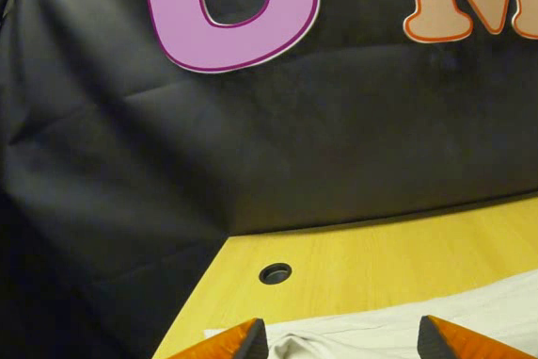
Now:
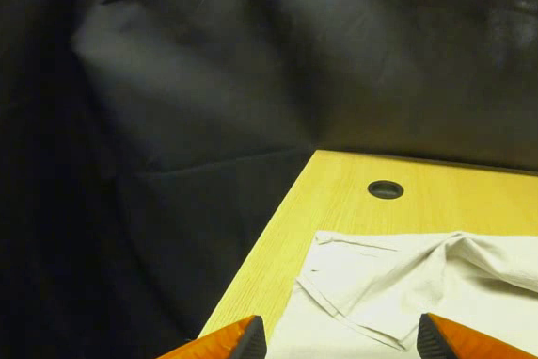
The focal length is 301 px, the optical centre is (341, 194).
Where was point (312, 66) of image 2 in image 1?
[185, 169]
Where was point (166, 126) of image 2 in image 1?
[95, 243]
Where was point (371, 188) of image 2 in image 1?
[263, 275]
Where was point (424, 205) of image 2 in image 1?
[307, 285]
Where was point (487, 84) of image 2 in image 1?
[353, 140]
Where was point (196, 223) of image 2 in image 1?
[149, 317]
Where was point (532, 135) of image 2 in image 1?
[430, 174]
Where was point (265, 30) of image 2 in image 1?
[136, 147]
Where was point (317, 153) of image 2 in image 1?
[227, 242]
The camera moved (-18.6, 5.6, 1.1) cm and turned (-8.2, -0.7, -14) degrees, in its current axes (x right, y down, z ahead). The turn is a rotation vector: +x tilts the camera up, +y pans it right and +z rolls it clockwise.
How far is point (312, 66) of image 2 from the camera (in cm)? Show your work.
In image 1: (185, 169)
Lens distortion: too large to triangulate
Depth ≈ 43.7 cm
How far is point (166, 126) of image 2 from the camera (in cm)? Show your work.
In image 1: (95, 243)
Lens distortion: too large to triangulate
Depth ≈ 43.7 cm
